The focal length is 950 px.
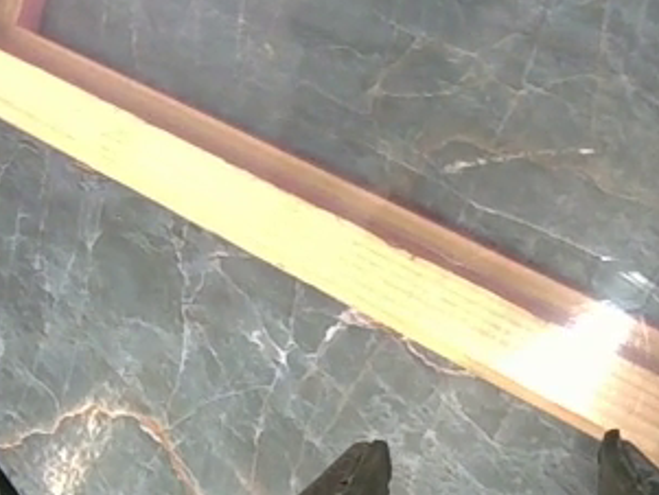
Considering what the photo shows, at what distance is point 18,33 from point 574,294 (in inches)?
6.38

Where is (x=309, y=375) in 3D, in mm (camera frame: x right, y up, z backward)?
(-4, -29, -217)

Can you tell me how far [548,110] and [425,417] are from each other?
68mm

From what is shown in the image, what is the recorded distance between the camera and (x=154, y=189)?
218mm

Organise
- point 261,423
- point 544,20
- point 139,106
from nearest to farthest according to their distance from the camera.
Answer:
1. point 544,20
2. point 261,423
3. point 139,106

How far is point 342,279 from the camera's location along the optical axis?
0.196 m

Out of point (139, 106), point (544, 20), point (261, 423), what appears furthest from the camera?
point (139, 106)

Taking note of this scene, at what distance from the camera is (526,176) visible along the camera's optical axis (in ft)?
0.621

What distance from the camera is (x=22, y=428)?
10.60 inches

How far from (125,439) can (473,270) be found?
10.8 cm

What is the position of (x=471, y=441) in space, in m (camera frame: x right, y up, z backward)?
(0.030, -0.040, -0.193)

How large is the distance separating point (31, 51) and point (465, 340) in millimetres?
142

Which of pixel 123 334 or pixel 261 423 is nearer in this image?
pixel 261 423

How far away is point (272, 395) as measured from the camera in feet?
0.731

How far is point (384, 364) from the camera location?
0.206 m

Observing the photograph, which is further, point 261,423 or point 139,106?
point 139,106

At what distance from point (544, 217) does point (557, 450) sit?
0.153ft

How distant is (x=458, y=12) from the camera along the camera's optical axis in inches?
7.86

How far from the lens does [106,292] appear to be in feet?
0.832

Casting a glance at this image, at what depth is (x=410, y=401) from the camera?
0.202 m

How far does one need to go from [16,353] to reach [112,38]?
88 millimetres

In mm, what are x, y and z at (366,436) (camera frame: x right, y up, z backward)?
(8, -42, -208)
